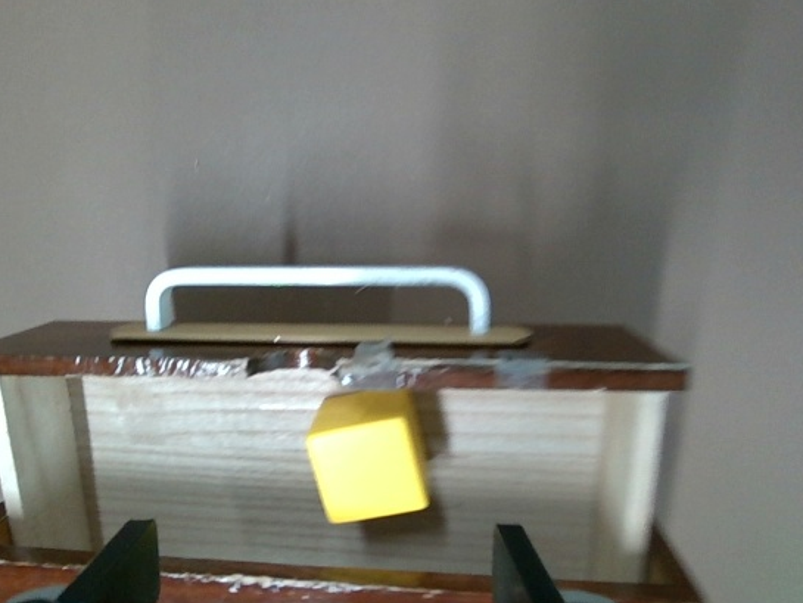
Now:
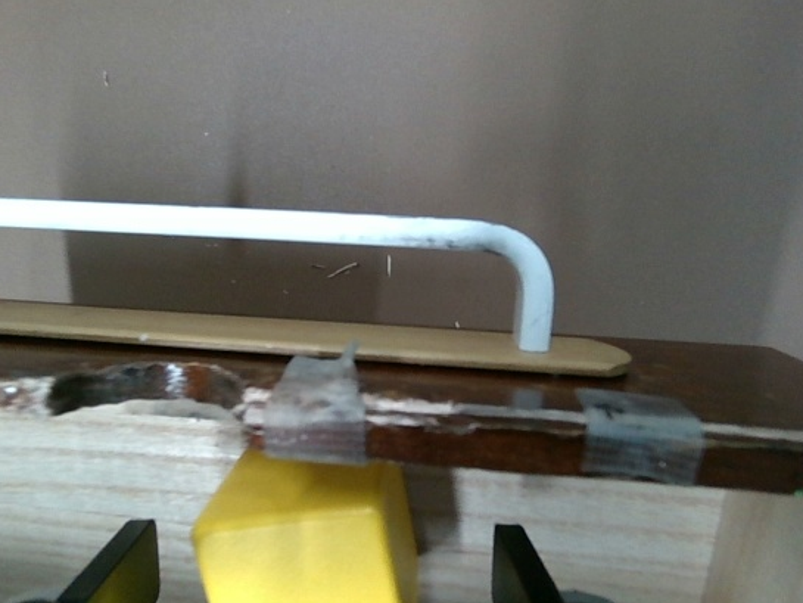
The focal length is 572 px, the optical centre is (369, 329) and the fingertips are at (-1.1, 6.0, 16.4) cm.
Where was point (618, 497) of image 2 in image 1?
[542, 417]
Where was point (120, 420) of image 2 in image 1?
[244, 389]
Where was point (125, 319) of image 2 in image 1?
[258, 329]
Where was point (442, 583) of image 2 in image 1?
[443, 476]
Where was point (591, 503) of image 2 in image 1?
[527, 421]
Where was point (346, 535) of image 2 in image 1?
[387, 433]
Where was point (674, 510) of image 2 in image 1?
[575, 423]
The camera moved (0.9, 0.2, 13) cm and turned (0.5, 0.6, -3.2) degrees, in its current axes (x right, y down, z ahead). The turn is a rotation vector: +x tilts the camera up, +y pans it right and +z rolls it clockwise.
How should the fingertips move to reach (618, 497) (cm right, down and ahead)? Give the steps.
In image 1: (542, 417)
Lens distortion: small
Without the rotation = (542, 417) rotated by (-0.5, -0.6, 3.2) degrees = (530, 431)
Shift in x = 530 - 618 = -88 px
Pixels from centre = 530 - 369 = 161 px
Depth = (focal length * move right - pixels from centre * move ahead) / shift = (572 * 0.9 - 161 * 13) / (-88) = (514.8 - 2093) / (-88) = -1578.2 / (-88) = 17.9 cm
Right of the camera = (x - centre x) * depth / focal length = (618 - 369) * 17.9 / 572 = 7.8 cm
Down from the camera = (y - centre y) * depth / focal length = (497 - 329) * 17.9 / 572 = 5.3 cm
Offset = (right, down, depth) - fingertips = (7.8, 5.3, 17.9) - (-1.1, 6.0, 16.4) = (8.9, -0.7, 1.5) cm
Would closing now pinch that exact spot? no
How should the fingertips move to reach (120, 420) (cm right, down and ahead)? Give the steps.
In image 1: (244, 389)
Lens distortion: small
Without the rotation = (244, 389) rotated by (-0.5, -0.6, 3.2) degrees = (234, 387)
Shift in x = 234 - 120 = 114 px
Pixels from centre = 234 - 369 = -135 px
Depth = (focal length * move right - pixels from centre * move ahead) / shift = (572 * 0.9 - (-135) * 13) / 114 = (514.8 - (-1755)) / 114 = 2269.8 / 114 = 19.9 cm
Right of the camera = (x - centre x) * depth / focal length = (120 - 369) * 19.9 / 572 = -8.7 cm
Down from the camera = (y - centre y) * depth / focal length = (420 - 329) * 19.9 / 572 = 3.2 cm
Offset = (right, down, depth) - fingertips = (-8.7, 3.2, 19.9) - (-1.1, 6.0, 16.4) = (-7.6, -2.8, 3.5) cm
Would closing now pinch that exact spot? no
